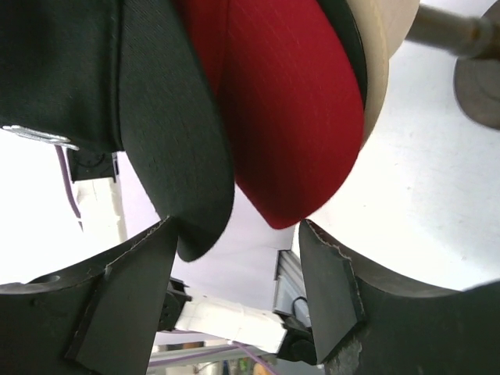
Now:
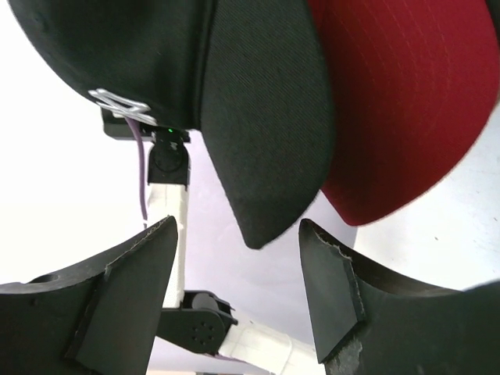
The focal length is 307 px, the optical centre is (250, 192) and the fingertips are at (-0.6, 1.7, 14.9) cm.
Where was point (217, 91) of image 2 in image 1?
[133, 132]
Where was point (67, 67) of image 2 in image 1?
out of view
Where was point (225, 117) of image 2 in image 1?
[143, 154]
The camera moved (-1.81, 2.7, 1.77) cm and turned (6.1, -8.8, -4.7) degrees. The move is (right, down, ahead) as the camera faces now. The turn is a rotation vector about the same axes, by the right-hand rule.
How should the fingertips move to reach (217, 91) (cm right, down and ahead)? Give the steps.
Match in image 1: (133, 132)
Lens distortion: small
With the camera's turn undone = (133, 132) rotated by (-6.1, 8.8, 4.7) degrees = (189, 160)
Shift in y = 160 - 91 = 69 px
Pixels from centre = 160 - 192 = -32 px
Depth = (focal length * move down - pixels from centre * move ahead) / shift = (307 * 2.7 - (-32) * 1.77) / 69 = (828.9 - (-56.64)) / 69 = 885.54 / 69 = 12.8 cm
Right of the camera = (x - centre x) * depth / focal length = (217 - 250) * 12.8 / 307 = -1.4 cm
Down from the camera = (y - centre y) * depth / focal length = (91 - 192) * 12.8 / 307 = -4.2 cm
From the fingertips = (right, down, depth) - fingertips = (-1.4, -4.2, 12.8) - (-0.6, 1.7, 14.9) = (-0.8, -5.9, -2.1) cm
Between the fingers? no
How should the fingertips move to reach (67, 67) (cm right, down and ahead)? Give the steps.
Match in image 1: out of view, so can't triangulate
Depth ~ 14.8 cm
Right of the camera = (x - centre x) * depth / focal length = (67 - 250) * 14.8 / 307 = -8.8 cm
Down from the camera = (y - centre y) * depth / focal length = (67 - 192) * 14.8 / 307 = -6.0 cm
From the fingertips = (right, down, depth) - fingertips = (-8.8, -6.0, 14.8) - (-0.6, 1.7, 14.9) = (-8.2, -7.7, -0.1) cm
Between the fingers? no
